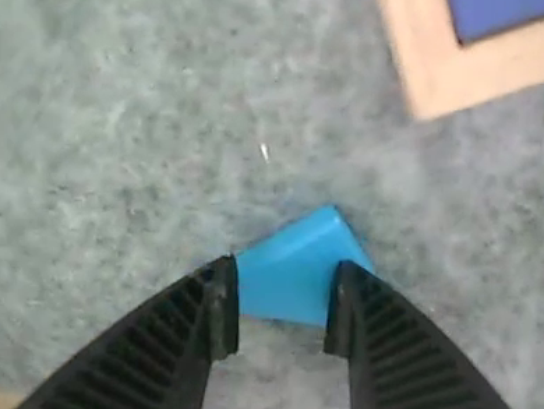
How far do you reckon the grey carpet seen at (35, 53) is from the point at (279, 144)?
Options: 82 mm | 15 mm | 26 mm | 46 mm
46 mm
How far do you reckon the point at (88, 281) is from the light blue triangle seen at (300, 242)?
Options: 46 mm | 68 mm | 147 mm | 100 mm
46 mm
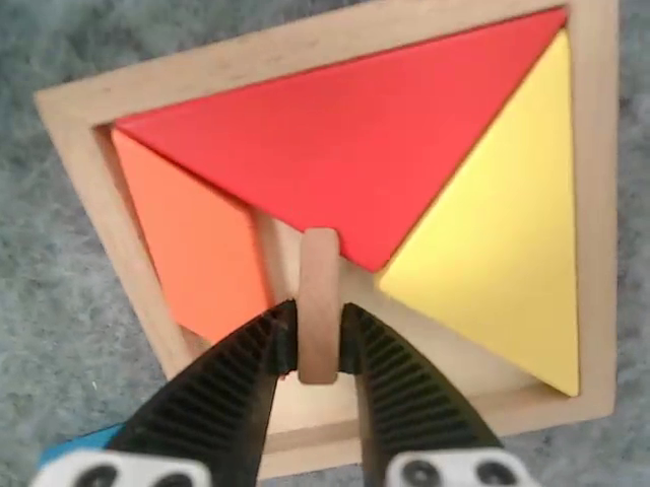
How far do you reckon the tray seen at (204, 81) is from the point at (255, 282)?
Options: 50 mm | 34 mm
50 mm
How far do you reckon the red triangle seen at (345, 152) is from the point at (222, 463)?
Options: 38 mm | 68 mm
68 mm
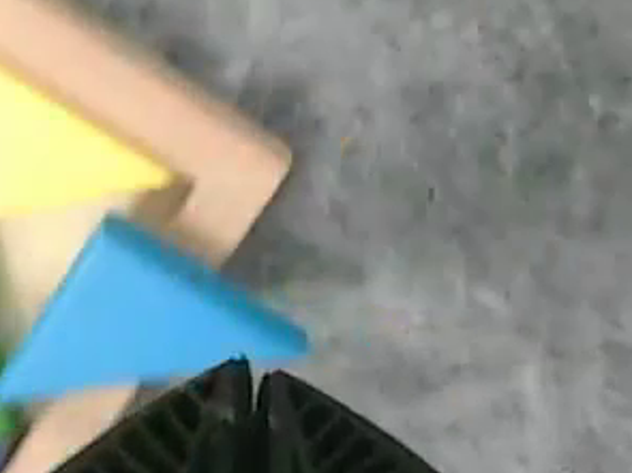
How far do you reckon the light blue triangle seen at (138, 315) is from the wooden tray seen at (236, 170)?
Options: 5 mm | 11 mm | 2 mm | 25 mm
25 mm
How far do you reckon the point at (489, 71) is from the point at (534, 148)?
14 mm
